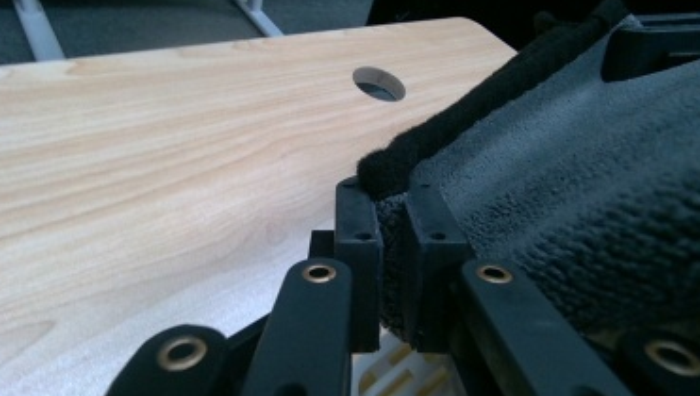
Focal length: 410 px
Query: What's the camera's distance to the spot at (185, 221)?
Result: 21.4 cm.
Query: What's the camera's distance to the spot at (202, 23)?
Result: 147.5 cm.
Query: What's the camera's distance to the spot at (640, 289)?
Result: 8.3 cm.
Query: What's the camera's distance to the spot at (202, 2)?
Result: 157.1 cm.
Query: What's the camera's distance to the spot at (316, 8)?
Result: 190.3 cm.
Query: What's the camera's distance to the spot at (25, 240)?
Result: 18.1 cm.
